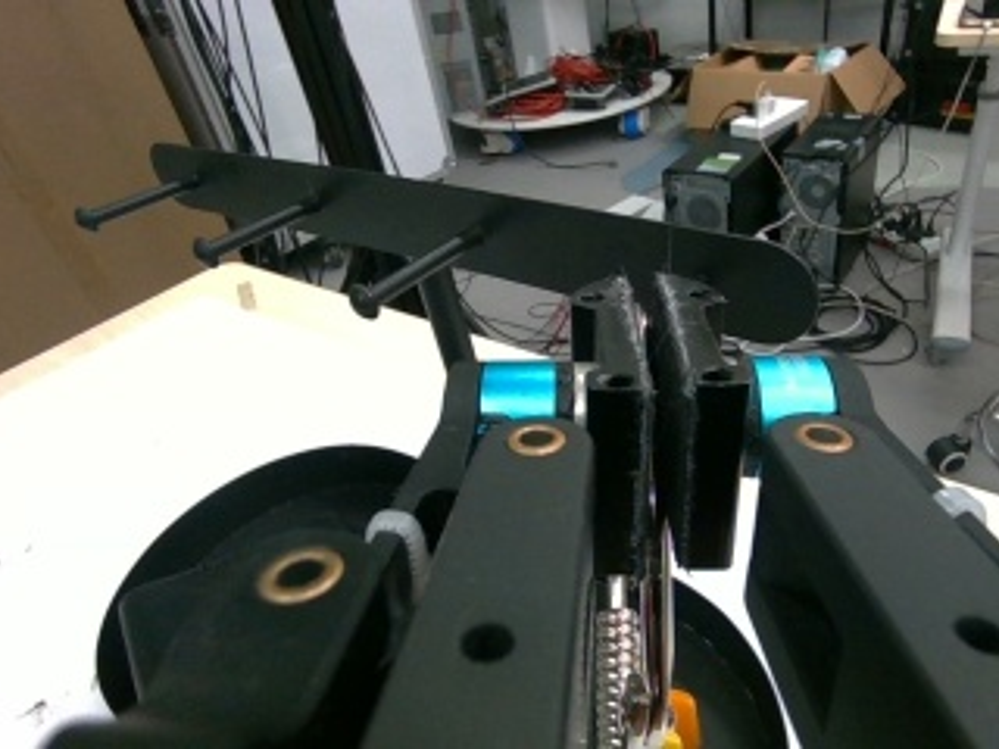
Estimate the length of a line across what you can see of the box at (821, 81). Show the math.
Physical size ≈ 73.1 cm
Endpoints: (690, 87), (899, 79)
Apparent size = sqrt((899 - 690)^2 + (87 - 79)^2) = 209 px
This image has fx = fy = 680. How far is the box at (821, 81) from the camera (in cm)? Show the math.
Distance from the camera = focal length * physical size / apparent size = 680 * 73.1 / 209 = 237.8 cm
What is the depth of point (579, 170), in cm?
252.3
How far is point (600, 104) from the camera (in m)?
2.728
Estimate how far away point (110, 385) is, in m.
0.493
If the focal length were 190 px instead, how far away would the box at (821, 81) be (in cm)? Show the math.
Distance from the camera = focal length * physical size / apparent size = 190 * 73.1 / 209 = 66.5 cm
